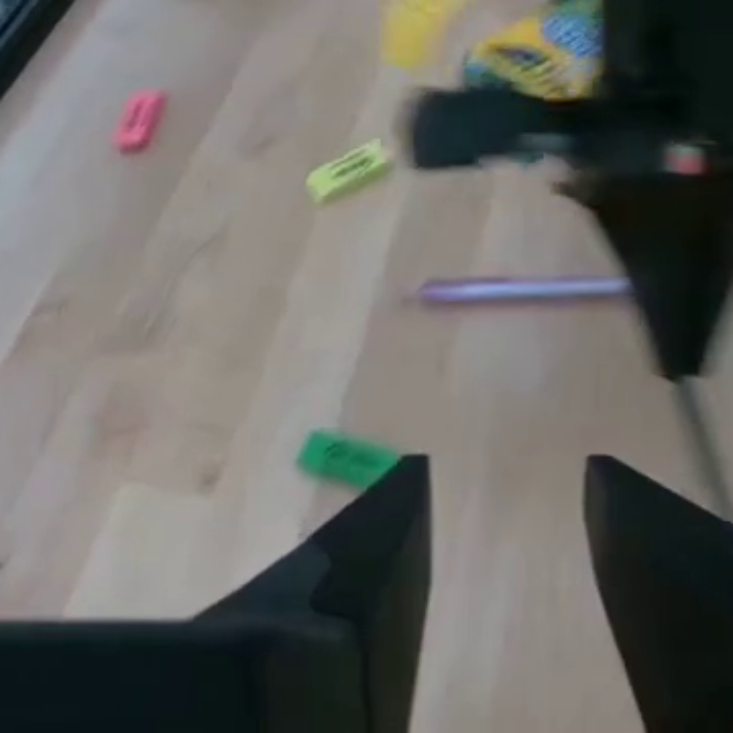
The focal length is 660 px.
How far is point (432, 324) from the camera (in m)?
0.335
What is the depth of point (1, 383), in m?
0.338
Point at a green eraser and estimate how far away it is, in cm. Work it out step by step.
Pixel: (339, 176)
Edge pixels: (310, 192), (386, 153)
Size in the image = sqrt((386 - 310)**2 + (192 - 153)**2) = 85 px
True size ~ 5.0 cm
Distance = focal length * true size / size in the image = 660 * 5.0 / 85 = 38.8 cm
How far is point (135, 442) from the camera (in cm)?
31.7
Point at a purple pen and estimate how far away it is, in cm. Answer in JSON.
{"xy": [471, 288], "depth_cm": 33.8}
